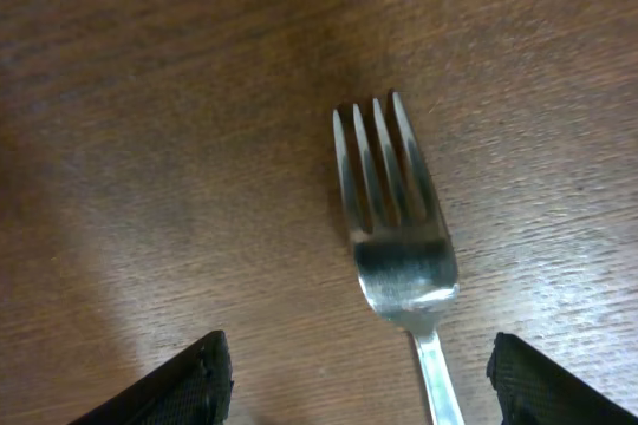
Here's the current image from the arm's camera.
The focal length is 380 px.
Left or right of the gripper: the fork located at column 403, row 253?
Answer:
Right, as far as I can tell.
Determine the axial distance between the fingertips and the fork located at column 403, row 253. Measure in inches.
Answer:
Around 0.7 inches forward.
